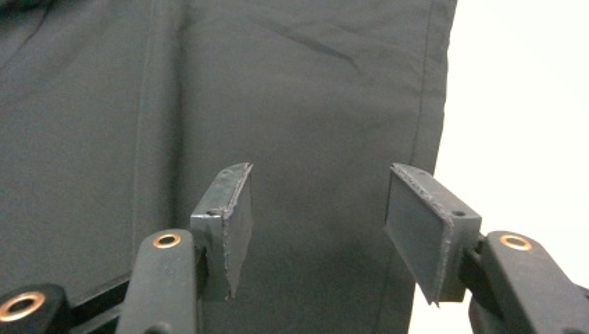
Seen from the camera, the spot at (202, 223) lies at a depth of 0.07 m.
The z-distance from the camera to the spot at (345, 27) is 0.21 m.
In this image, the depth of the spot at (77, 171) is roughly 0.15 m.
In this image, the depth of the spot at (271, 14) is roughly 0.22 m.
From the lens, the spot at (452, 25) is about 0.22 m away.
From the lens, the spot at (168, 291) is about 0.05 m away.
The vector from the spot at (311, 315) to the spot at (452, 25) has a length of 0.22 m.
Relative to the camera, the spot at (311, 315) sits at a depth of 0.12 m.
